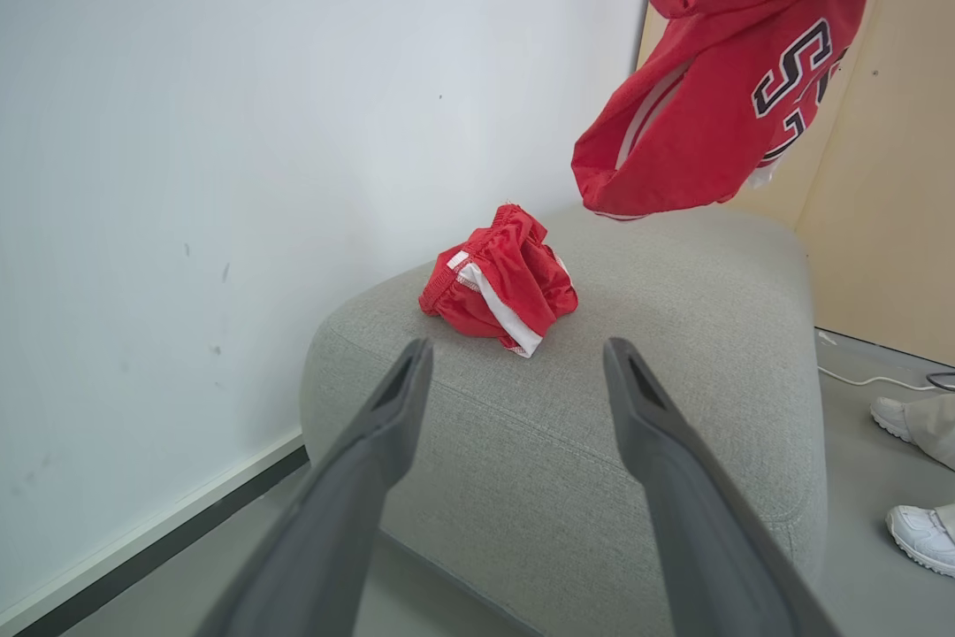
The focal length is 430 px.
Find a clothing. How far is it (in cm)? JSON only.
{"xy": [701, 120], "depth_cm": 27.8}
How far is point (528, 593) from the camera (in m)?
0.404
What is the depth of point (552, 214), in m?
0.874
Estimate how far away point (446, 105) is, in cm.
70.5
